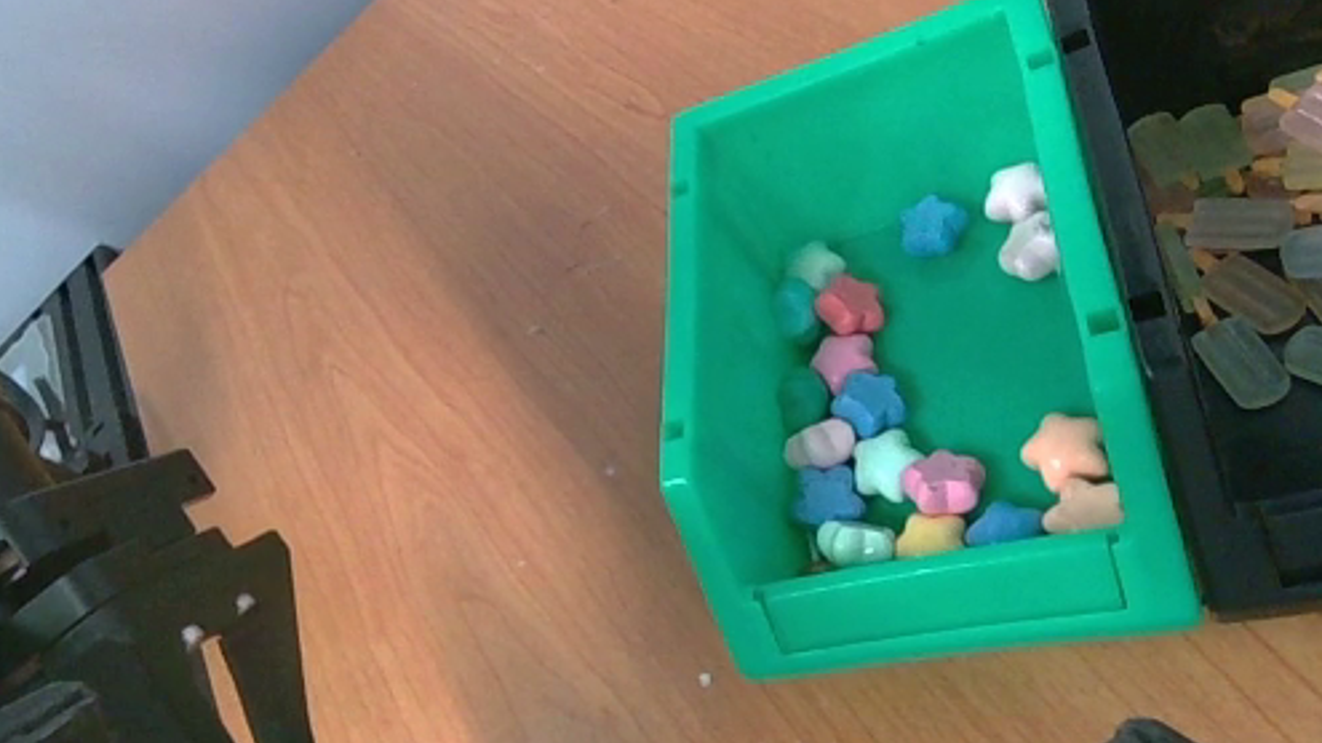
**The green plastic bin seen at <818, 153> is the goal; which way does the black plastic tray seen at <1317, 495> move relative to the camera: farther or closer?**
farther

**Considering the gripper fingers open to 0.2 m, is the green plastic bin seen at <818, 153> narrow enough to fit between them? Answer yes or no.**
yes

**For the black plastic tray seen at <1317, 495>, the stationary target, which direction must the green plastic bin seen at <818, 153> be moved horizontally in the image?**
right

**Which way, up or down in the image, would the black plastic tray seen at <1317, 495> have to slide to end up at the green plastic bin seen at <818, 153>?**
up

